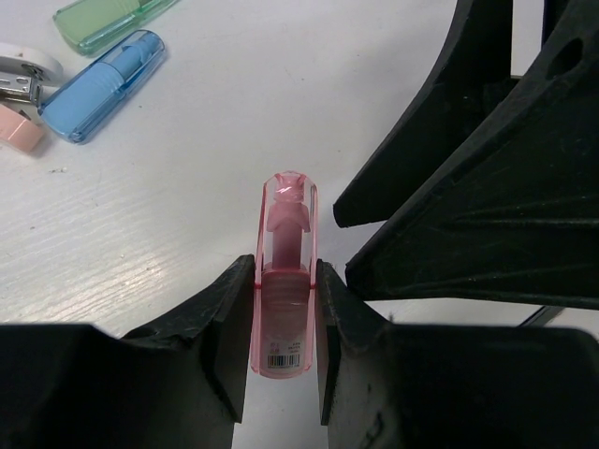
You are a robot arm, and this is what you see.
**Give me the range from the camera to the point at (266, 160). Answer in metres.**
0.243 metres.

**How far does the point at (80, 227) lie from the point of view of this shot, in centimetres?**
20.6 centimetres.

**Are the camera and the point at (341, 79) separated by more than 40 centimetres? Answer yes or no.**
No.

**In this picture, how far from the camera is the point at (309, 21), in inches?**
10.6 inches.

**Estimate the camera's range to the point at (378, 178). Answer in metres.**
0.159 metres.

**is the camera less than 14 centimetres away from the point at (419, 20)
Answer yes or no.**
No.

